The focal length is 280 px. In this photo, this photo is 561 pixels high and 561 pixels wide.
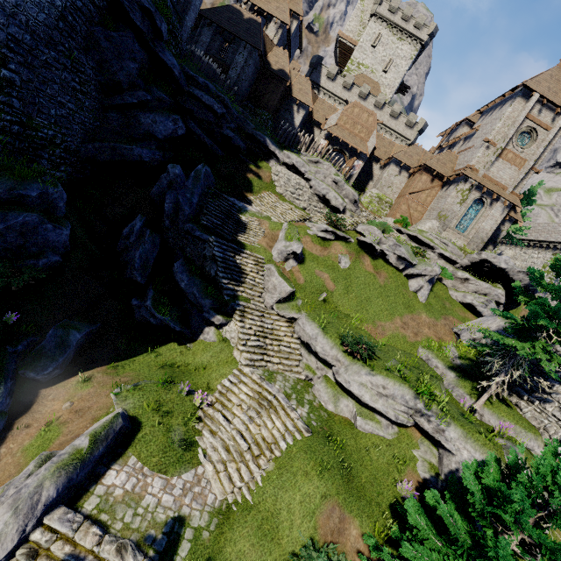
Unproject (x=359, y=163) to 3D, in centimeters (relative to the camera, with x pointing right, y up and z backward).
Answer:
(968, 1428, -3422)

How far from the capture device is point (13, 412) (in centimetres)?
999

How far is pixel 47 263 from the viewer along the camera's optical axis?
12508mm

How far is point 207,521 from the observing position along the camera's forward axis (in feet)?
27.6

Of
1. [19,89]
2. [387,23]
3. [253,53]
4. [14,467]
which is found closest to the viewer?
[14,467]

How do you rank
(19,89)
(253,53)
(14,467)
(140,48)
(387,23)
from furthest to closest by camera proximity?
(387,23) > (253,53) > (140,48) > (19,89) > (14,467)

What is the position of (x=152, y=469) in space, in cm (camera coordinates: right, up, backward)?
(-406, -601, -893)

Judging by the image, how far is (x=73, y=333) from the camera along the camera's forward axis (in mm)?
12211

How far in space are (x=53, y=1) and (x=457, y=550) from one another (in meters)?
25.4

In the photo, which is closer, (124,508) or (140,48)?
(124,508)

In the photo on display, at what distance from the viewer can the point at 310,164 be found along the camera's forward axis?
2764cm

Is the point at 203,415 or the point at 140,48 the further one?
the point at 140,48

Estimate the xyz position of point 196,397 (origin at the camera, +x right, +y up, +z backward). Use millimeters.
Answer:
(-3376, -4719, -11312)

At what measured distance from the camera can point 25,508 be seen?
640 centimetres

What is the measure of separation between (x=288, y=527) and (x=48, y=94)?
853 inches

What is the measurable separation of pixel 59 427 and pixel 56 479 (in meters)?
3.64

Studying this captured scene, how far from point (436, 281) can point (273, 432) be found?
71.1ft

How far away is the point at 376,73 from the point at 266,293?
5274cm

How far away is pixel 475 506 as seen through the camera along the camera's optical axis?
678cm

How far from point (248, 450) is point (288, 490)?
6.30 ft

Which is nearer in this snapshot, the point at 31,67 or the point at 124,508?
the point at 124,508

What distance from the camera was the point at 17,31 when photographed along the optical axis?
12.0m

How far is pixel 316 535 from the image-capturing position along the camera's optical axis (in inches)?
337
